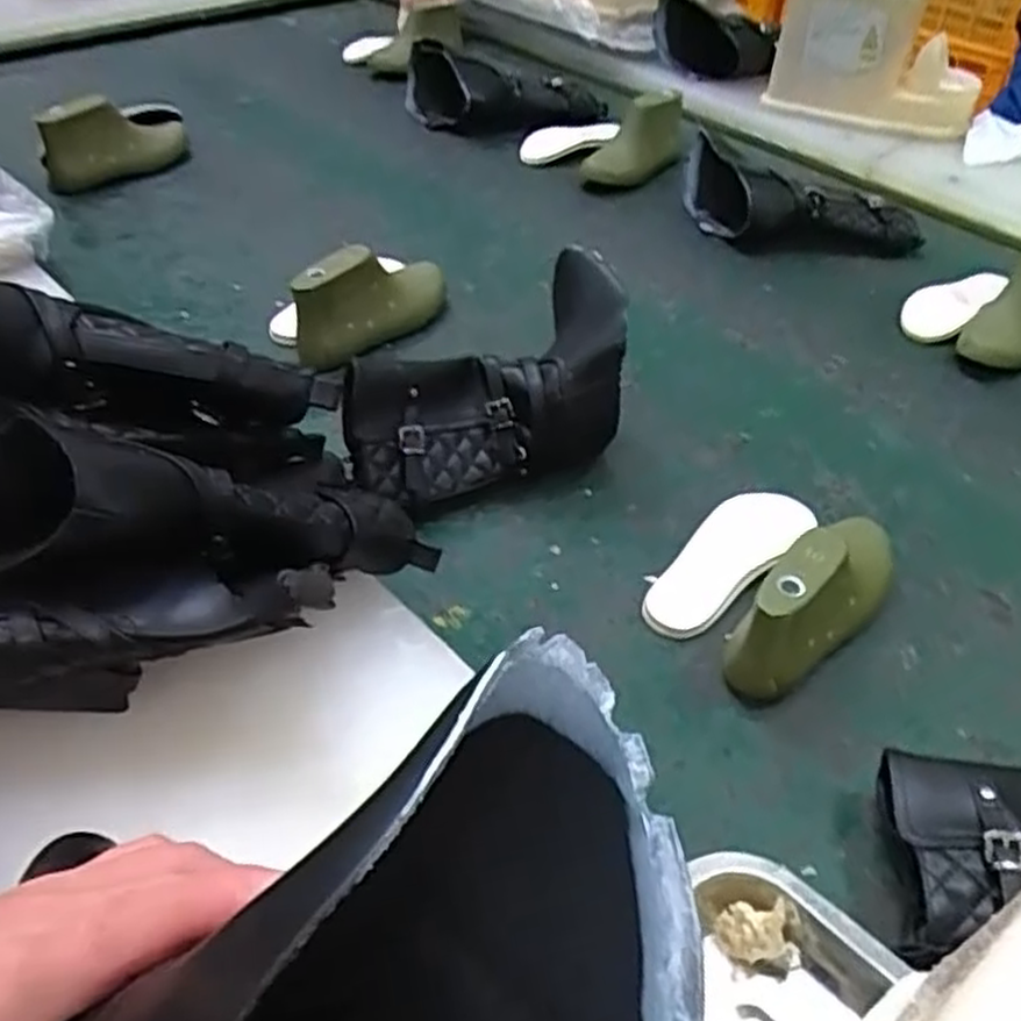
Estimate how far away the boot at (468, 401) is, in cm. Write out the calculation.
Edges: (352, 474), (626, 327)
Actual size ≈ 22.6 cm
Size in the image = √((626 − 352)² + (474 − 327)²) = 311 px
Focal length ≈ 910 px
Depth = focal length × actual size ÷ size in the image = 910 × 22.6 ÷ 311 = 66.1 cm
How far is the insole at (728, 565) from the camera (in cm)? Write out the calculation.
Edges: (652, 629), (790, 496)
Actual size ≈ 13.6 cm
Size in the image = √((790 − 652)² + (629 − 496)²) = 192 px
Depth = focal length × actual size ÷ size in the image = 910 × 13.6 ÷ 192 = 64.5 cm
